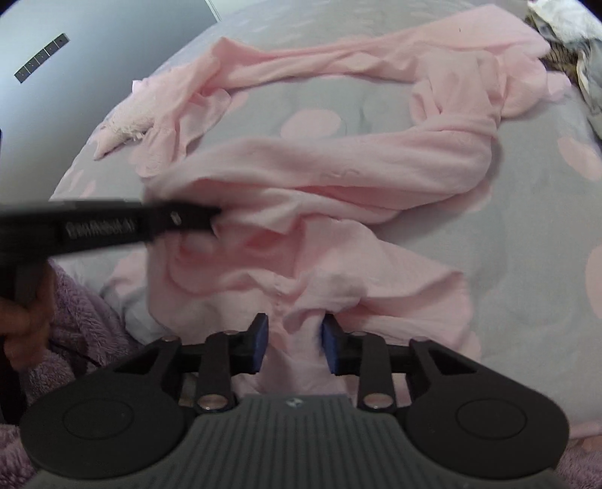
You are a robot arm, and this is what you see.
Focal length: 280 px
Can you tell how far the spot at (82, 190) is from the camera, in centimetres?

Somewhere near 49.7 centimetres.

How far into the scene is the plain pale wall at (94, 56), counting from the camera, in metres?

The plain pale wall at (94, 56) sits about 1.144 metres away.

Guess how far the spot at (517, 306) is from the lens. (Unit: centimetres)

Maybe 15.2 centimetres.

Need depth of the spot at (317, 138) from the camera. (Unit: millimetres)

It's 287 millimetres away.

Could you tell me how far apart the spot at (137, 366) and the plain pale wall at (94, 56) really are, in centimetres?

213.8 centimetres

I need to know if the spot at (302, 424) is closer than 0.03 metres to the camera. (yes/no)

no

